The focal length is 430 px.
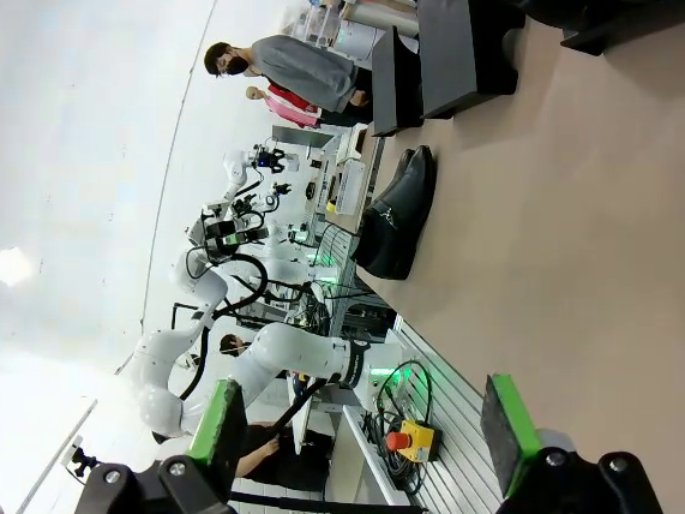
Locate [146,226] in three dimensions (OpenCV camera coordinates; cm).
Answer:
(-211.0, -33.8, 437.1)

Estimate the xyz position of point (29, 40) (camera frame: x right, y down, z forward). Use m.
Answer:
(-3.660, -2.553, 3.675)

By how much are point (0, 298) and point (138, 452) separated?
111.36 inches

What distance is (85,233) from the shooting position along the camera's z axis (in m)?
4.182

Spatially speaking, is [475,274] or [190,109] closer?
[475,274]

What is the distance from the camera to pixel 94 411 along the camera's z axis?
10.361ft

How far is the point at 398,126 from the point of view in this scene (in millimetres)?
939

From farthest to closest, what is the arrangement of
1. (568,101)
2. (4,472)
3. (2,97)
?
1. (2,97)
2. (4,472)
3. (568,101)

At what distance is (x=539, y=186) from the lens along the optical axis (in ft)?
1.557

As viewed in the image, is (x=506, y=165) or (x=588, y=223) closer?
(x=588, y=223)

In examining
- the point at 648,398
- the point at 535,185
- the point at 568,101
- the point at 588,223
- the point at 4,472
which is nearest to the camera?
the point at 648,398

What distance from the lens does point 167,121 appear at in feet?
14.087

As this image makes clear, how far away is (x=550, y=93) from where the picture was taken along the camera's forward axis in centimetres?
47.6

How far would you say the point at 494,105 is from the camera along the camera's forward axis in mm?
620

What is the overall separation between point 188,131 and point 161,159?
420 millimetres

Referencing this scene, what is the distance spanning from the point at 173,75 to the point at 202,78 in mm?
330

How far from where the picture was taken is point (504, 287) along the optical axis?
0.510 meters

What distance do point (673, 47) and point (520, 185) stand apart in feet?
0.893

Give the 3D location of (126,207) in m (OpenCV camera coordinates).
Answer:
(-2.329, -0.547, 4.285)

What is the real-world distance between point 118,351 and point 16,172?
7.759 ft

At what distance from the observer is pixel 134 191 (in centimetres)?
428.9

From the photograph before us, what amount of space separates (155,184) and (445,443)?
4334mm

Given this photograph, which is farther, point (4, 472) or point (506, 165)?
point (4, 472)
